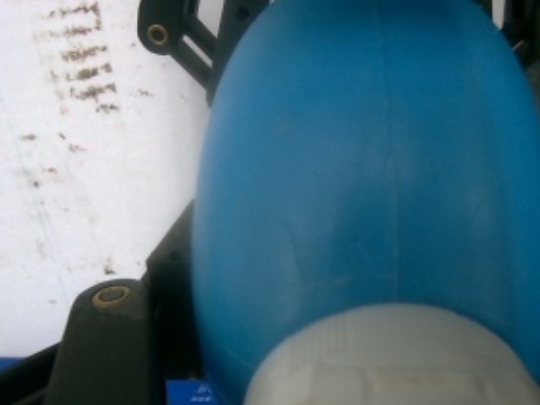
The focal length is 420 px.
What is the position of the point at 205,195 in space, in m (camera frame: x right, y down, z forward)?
(-0.012, -0.001, 0.076)

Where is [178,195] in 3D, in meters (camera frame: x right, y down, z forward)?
(-0.059, -0.004, 0.277)

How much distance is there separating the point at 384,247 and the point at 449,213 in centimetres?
1.2

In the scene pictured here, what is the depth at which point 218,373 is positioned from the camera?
0.245ft

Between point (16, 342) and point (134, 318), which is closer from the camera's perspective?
point (134, 318)

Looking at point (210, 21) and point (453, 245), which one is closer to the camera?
point (453, 245)

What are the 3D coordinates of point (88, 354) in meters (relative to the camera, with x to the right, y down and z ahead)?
(-0.027, 0.023, 0.064)

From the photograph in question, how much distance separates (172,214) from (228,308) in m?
0.22

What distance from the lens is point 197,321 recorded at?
0.08 meters

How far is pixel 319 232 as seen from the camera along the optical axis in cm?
6.6

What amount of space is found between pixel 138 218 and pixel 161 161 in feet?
0.15

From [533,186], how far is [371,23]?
0.04 metres

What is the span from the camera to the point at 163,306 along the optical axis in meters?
0.08

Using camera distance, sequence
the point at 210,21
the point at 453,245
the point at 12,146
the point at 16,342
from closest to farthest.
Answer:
the point at 453,245 → the point at 210,21 → the point at 12,146 → the point at 16,342

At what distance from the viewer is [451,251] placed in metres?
0.06

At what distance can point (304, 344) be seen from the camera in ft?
0.19

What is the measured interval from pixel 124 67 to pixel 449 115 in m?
0.23

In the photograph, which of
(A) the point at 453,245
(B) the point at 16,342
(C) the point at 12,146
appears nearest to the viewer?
(A) the point at 453,245

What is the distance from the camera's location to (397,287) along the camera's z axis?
0.06m

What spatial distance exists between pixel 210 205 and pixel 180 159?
200 mm

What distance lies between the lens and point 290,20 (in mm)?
75

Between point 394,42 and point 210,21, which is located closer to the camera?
point 394,42

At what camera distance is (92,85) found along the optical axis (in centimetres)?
25.9
